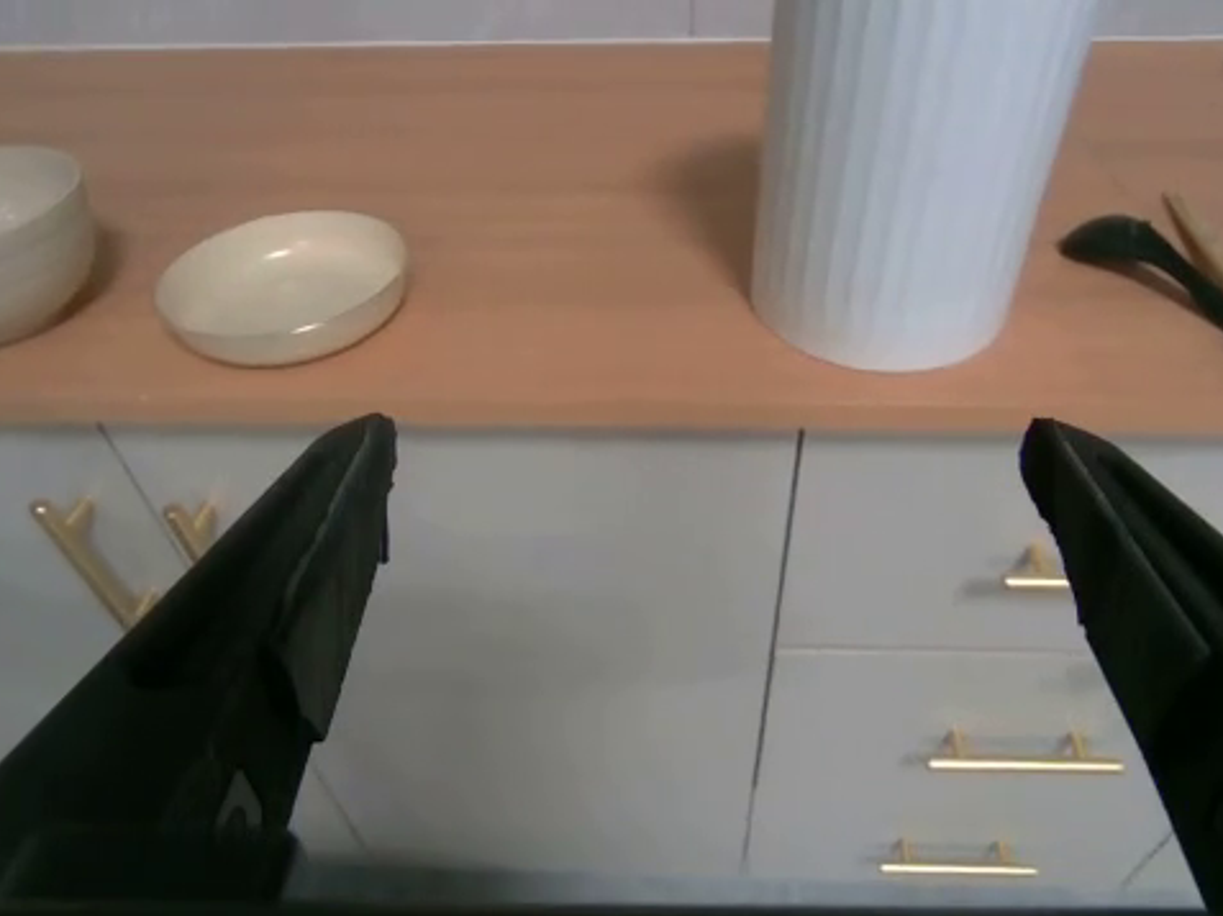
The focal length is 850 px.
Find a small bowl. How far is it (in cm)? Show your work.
Pixel: (278, 293)
Edges: (159, 310), (404, 269)
Span in the image = √((404 - 159)² + (310 - 269)²) = 248 px
Physical span ≈ 11.9 cm
Distance = focal length · physical span / span in the image = 850 · 11.9 / 248 = 40.8 cm
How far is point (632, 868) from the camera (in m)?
0.926
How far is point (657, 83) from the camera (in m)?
0.663
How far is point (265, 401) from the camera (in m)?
0.384
